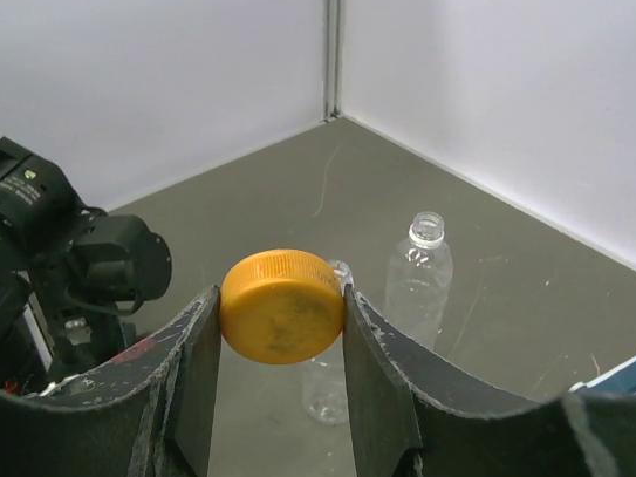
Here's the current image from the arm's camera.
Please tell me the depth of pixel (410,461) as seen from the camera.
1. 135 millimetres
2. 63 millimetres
2
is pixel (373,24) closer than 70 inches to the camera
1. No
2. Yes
2
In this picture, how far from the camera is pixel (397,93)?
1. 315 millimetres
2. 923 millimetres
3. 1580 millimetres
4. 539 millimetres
2
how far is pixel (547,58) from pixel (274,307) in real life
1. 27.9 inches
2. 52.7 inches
1
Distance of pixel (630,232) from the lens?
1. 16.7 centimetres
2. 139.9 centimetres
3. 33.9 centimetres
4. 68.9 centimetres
4
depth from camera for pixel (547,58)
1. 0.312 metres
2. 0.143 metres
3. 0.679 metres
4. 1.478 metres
3
